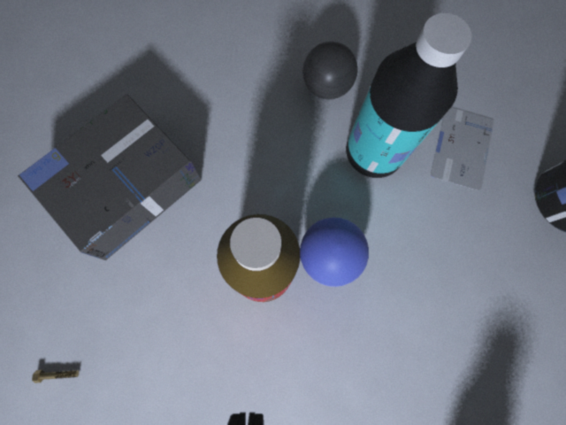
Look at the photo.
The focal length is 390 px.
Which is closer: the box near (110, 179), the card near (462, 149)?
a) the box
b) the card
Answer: a) the box
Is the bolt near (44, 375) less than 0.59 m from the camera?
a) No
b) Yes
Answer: b) Yes
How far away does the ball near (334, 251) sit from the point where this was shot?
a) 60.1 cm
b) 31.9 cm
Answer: b) 31.9 cm
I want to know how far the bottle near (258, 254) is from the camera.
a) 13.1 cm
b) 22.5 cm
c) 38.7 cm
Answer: b) 22.5 cm
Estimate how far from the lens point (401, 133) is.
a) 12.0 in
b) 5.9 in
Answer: a) 12.0 in
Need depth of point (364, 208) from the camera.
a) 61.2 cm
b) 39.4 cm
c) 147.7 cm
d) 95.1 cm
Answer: b) 39.4 cm
